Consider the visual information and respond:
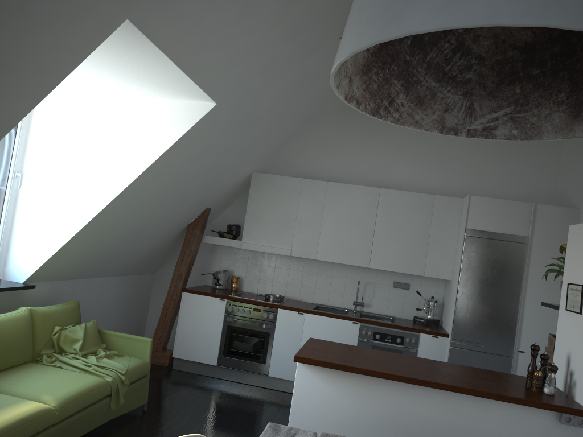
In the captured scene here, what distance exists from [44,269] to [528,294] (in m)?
4.53

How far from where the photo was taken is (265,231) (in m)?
5.86

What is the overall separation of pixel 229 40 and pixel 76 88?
1.55 meters

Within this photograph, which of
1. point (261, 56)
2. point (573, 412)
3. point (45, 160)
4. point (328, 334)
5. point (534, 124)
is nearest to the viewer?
point (534, 124)

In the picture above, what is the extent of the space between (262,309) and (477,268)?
2289 millimetres

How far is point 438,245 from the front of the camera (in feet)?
18.1

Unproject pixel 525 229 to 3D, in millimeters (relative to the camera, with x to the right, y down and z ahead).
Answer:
(2364, 107, 5107)

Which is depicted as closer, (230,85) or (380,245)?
(230,85)

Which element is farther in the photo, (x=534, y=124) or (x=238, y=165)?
(x=238, y=165)

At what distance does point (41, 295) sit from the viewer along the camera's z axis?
437 cm

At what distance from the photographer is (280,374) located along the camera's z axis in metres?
5.42

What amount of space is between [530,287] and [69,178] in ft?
14.5

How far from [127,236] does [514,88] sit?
4.16 meters

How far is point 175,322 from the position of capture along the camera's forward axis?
6443 millimetres

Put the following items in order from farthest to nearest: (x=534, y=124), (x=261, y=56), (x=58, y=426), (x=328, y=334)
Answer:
(x=328, y=334) → (x=261, y=56) → (x=58, y=426) → (x=534, y=124)

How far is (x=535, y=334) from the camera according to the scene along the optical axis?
198 inches

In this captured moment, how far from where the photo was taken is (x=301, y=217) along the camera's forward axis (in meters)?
5.80

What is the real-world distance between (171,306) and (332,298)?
1.91 metres

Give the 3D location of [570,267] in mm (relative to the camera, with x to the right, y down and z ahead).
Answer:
(1864, 325, 3370)

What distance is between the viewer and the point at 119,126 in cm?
407

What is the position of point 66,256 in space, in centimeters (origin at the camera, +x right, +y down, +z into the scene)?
(-191, 32, 428)

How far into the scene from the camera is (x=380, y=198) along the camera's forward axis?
5.67m
